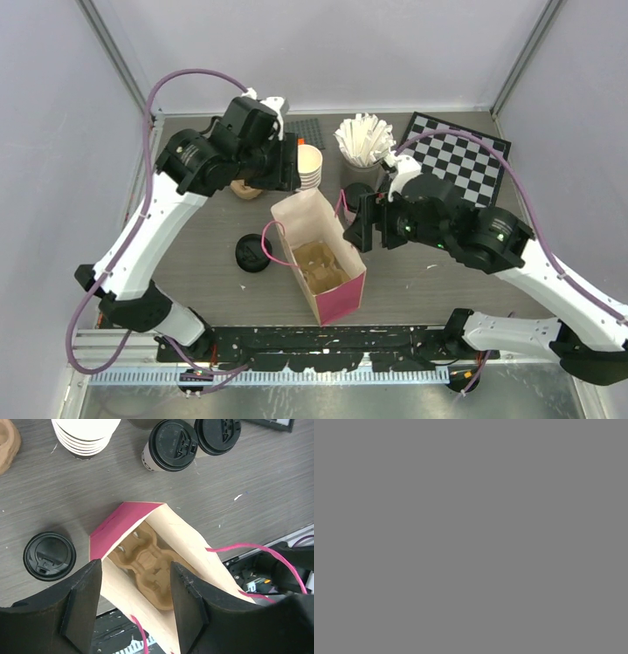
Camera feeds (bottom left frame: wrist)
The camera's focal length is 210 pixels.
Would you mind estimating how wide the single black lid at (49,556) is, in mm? Roughly 92 mm.
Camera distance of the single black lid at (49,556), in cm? Around 40.3 cm.
